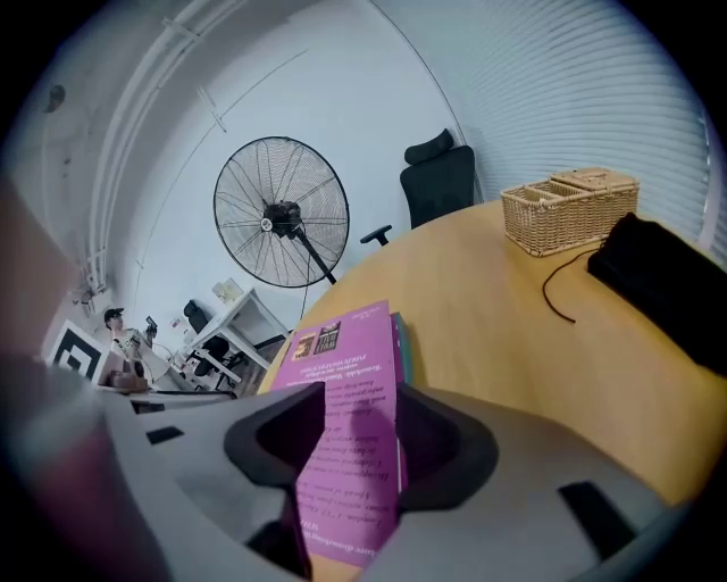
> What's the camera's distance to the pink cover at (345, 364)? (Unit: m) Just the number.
0.160
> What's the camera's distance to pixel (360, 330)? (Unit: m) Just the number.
0.190
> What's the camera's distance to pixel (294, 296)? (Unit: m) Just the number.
1.593
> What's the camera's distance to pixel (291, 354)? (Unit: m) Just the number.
0.220
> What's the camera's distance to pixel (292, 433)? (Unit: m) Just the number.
0.060
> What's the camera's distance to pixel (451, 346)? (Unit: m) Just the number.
0.188
